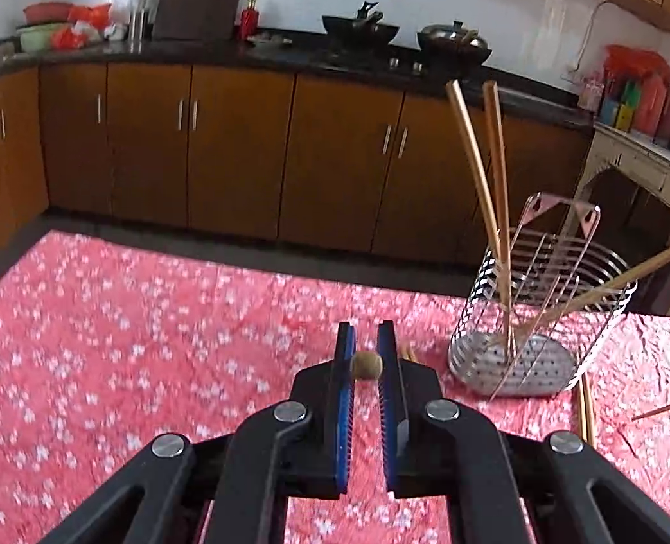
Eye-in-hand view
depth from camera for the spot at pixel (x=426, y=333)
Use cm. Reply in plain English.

The spot at pixel (x=426, y=333) has a depth from the camera of 38.8 cm.

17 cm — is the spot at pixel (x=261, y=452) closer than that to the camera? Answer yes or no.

yes

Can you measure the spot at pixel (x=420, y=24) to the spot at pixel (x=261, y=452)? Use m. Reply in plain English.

Measured in 3D, the distance from the spot at pixel (x=420, y=24) to the spot at pixel (x=261, y=452) is 1.935 m.

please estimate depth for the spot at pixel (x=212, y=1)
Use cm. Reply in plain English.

Measured from the camera, the spot at pixel (x=212, y=1) is 145.9 cm away.

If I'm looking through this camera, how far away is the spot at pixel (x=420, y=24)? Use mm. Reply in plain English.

In camera coordinates, the spot at pixel (x=420, y=24) has a depth of 1550 mm.

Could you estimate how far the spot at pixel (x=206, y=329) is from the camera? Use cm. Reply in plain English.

The spot at pixel (x=206, y=329) sits 35.0 cm from the camera.

